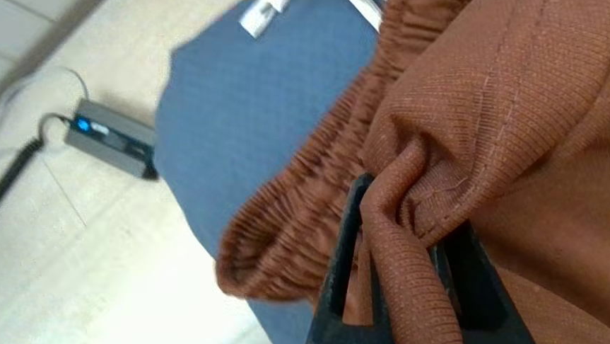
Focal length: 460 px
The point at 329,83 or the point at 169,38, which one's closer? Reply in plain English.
Closer: the point at 329,83

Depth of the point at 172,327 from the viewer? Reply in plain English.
About 1.010 m.

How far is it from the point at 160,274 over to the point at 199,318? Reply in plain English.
0.139 m

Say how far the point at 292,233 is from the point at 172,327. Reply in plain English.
Estimated: 0.937 m.

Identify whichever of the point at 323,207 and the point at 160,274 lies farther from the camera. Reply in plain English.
The point at 160,274 is further.

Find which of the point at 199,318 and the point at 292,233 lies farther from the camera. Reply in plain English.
Farther: the point at 199,318

